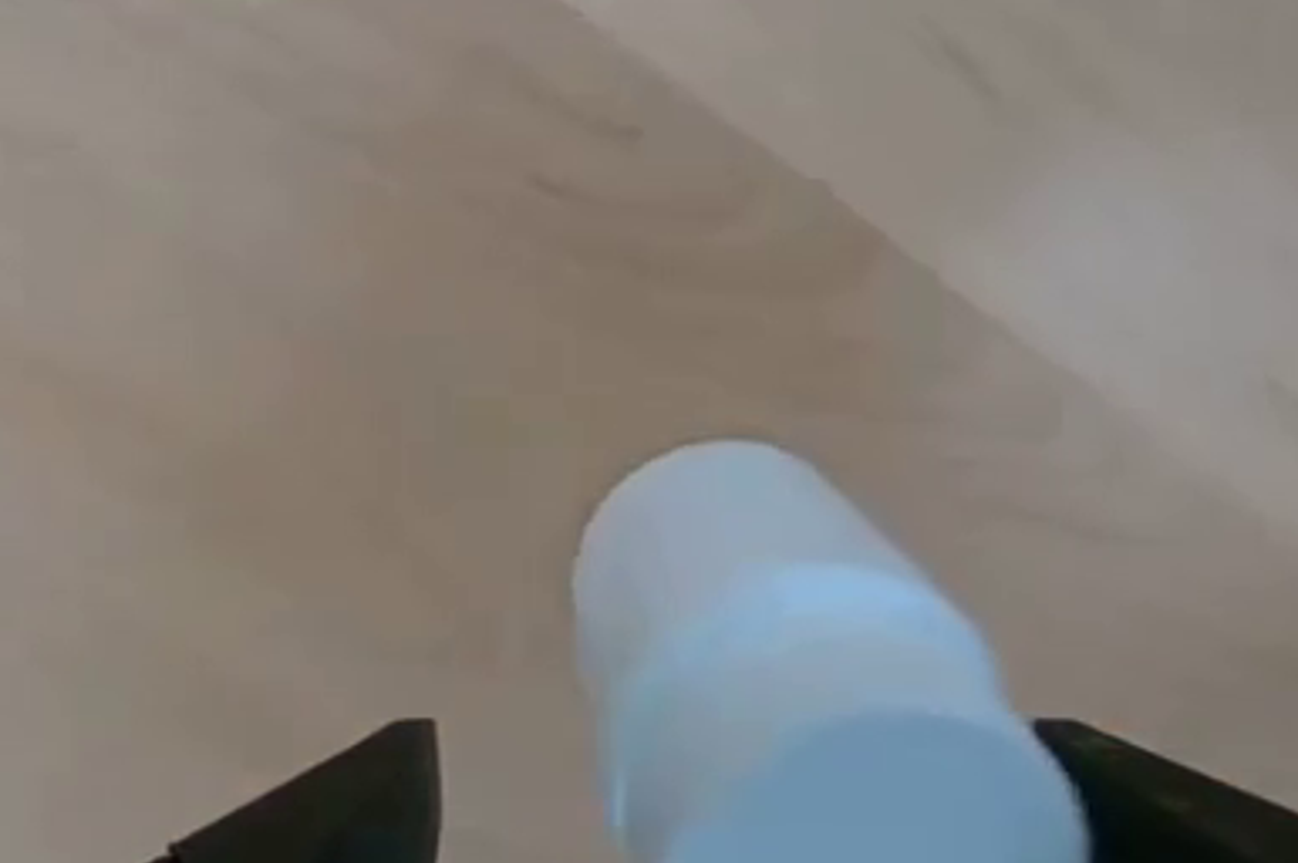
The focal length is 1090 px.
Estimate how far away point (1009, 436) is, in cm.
14.7
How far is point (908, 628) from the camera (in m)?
0.094
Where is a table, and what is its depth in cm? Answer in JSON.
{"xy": [45, 335], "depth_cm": 13.1}
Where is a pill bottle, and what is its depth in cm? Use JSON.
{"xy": [820, 790], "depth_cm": 8.3}
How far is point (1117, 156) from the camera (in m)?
0.136
